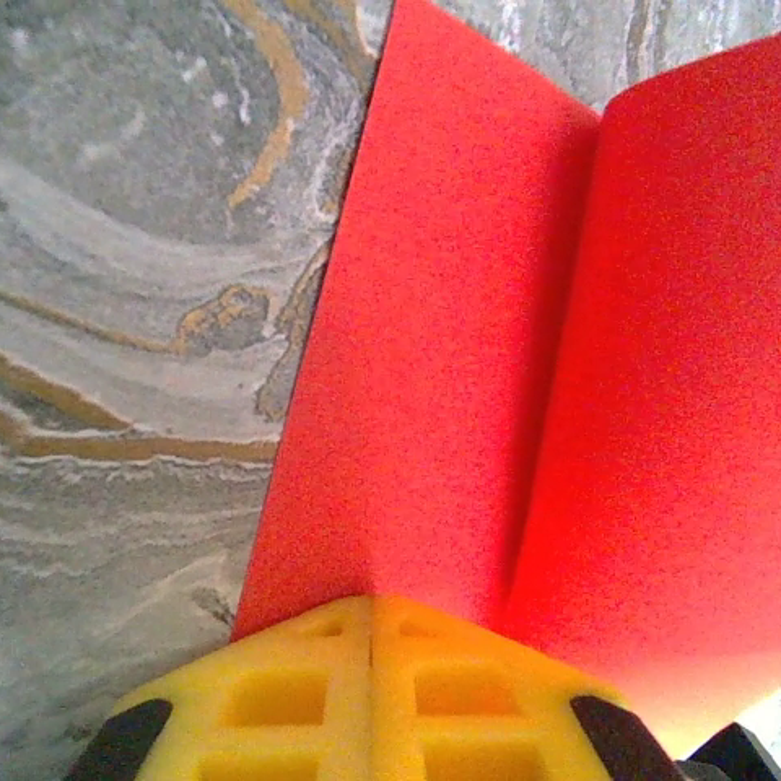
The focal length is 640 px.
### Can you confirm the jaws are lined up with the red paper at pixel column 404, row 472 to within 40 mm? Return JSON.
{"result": true}

